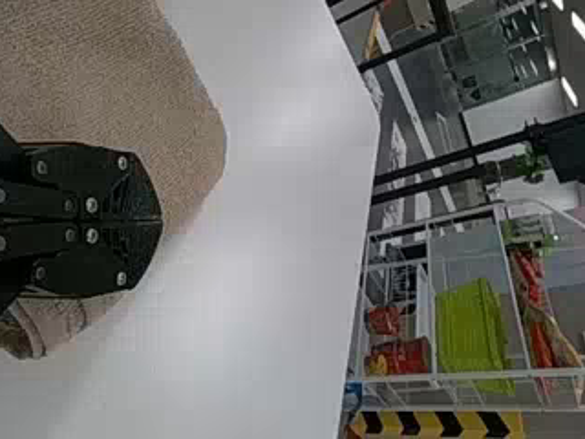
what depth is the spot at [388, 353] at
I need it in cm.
149.5 cm.
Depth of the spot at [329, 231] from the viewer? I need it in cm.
48.5 cm.
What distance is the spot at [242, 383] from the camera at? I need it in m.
0.296 m.
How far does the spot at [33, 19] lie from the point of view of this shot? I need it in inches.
7.5 in.
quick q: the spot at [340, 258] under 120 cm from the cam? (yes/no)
Yes.
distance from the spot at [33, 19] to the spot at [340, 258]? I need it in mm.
384 mm.
